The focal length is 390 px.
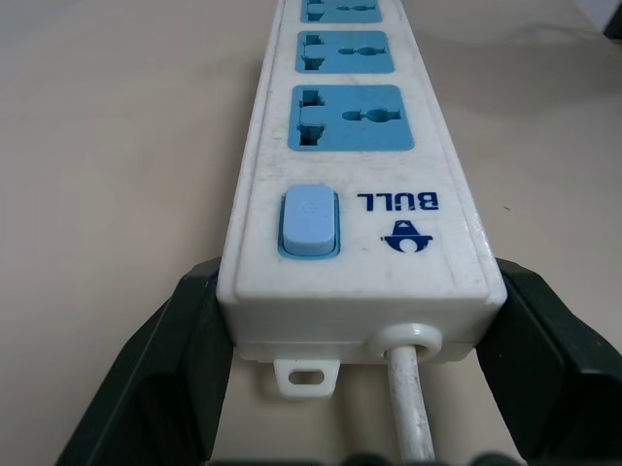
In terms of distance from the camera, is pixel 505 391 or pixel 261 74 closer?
pixel 505 391

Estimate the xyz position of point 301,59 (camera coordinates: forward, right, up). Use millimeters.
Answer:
(130, -3, 60)

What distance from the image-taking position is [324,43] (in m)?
0.139

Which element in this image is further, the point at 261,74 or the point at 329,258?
the point at 261,74

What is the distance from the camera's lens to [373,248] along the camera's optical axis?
8.0 cm

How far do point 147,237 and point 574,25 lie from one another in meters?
0.314

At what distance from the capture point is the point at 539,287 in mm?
74

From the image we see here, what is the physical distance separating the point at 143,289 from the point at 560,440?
0.114 m

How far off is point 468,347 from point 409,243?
29mm

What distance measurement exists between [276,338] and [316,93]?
0.076 meters

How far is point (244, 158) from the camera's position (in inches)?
3.91

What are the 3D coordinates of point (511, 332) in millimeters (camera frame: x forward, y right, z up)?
(74, 39, -19)

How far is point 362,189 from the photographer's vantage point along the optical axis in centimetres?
9.0

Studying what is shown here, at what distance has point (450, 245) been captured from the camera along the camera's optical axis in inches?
3.14

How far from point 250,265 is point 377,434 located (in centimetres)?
5.8

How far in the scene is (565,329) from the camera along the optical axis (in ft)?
0.212

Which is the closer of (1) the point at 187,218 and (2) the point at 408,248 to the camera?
(2) the point at 408,248

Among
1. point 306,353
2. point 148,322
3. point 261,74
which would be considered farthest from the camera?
point 261,74

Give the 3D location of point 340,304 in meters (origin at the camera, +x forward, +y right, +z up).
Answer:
(0.075, 0.006, -0.014)

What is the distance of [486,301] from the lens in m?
0.073

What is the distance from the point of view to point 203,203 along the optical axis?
14.7 centimetres

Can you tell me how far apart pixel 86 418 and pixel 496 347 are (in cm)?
7.5

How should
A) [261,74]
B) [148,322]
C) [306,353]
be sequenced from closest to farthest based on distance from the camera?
1. [148,322]
2. [306,353]
3. [261,74]
